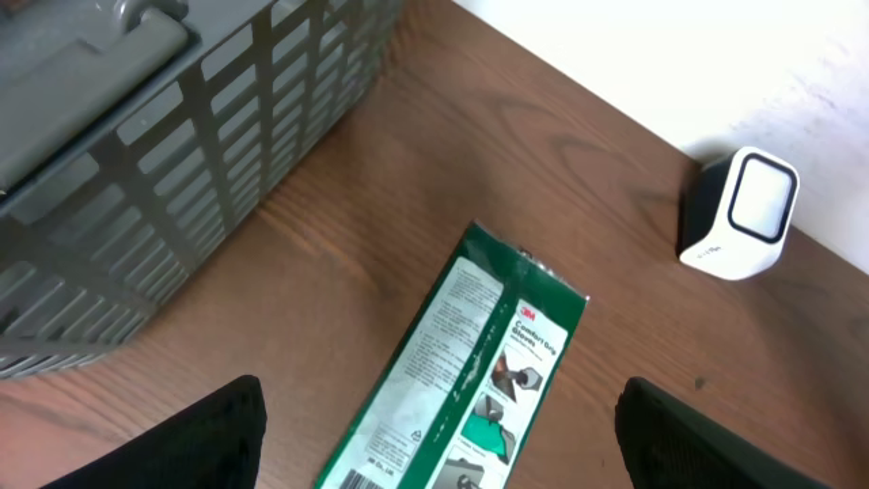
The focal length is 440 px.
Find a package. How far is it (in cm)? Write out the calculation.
Position in the image: (436, 436)
Edges: (394, 353), (527, 433)
Span in pixels = √((527 − 394)² + (433 − 353)²) = 155 px
Actual span ≈ 13.6 cm
Depth = focal length × actual span / span in pixels = 440 × 13.6 / 155 = 38.6 cm
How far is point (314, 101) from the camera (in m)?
0.280
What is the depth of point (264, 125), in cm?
23.4
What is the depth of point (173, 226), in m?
0.220
